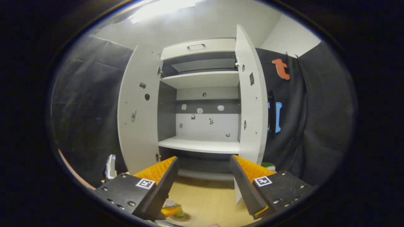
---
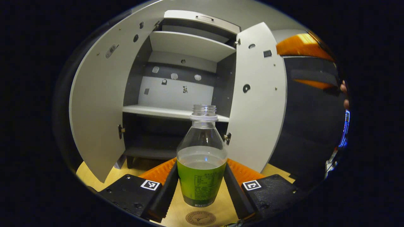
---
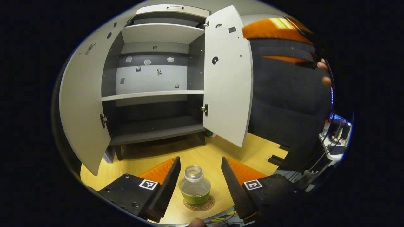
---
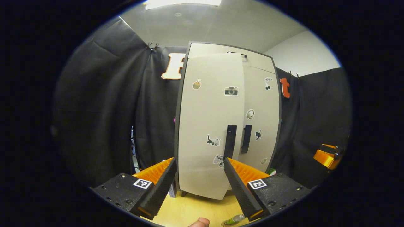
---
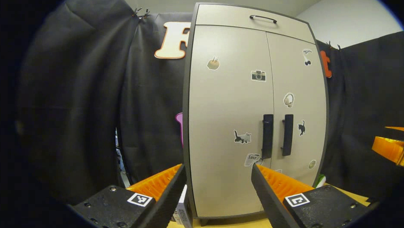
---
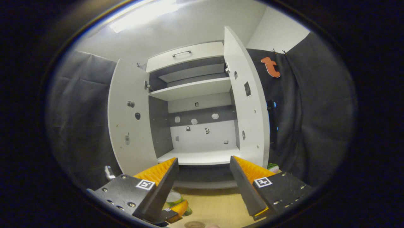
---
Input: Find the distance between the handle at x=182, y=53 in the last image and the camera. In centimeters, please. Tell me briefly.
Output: About 48.2 centimeters from the camera.
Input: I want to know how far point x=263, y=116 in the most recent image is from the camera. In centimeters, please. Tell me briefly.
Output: 18.1 centimeters.
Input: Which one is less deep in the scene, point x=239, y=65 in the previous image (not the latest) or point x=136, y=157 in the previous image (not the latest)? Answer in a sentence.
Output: It's point x=239, y=65 in the previous image (not the latest).
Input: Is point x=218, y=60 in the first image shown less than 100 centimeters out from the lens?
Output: Yes
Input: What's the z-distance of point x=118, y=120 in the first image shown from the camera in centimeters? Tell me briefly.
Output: 28.2 centimeters, roughly.
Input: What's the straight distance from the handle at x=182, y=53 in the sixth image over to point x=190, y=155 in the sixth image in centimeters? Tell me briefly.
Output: About 71.6 centimeters.
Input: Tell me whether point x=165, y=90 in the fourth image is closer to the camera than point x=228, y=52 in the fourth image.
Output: No
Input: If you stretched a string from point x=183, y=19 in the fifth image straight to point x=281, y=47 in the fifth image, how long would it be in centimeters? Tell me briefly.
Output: About 65.4 centimeters.
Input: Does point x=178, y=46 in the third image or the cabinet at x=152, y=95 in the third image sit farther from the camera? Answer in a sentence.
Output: The more distant is point x=178, y=46 in the third image.
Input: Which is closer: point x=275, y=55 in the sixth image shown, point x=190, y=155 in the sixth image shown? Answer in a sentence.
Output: Point x=190, y=155 in the sixth image shown is the nearer one.
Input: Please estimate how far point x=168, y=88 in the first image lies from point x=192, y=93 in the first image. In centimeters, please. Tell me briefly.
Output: About 18.9 centimeters, straight-line.
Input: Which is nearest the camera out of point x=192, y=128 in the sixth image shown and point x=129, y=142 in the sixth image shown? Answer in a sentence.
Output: That would be point x=129, y=142 in the sixth image shown.
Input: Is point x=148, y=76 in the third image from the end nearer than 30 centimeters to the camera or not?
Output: No
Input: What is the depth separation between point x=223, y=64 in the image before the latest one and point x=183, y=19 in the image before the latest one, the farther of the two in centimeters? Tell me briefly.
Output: 31.0 centimeters behind.
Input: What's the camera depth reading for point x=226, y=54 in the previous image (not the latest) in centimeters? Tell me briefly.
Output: Roughly 35.4 centimeters from the viewpoint.
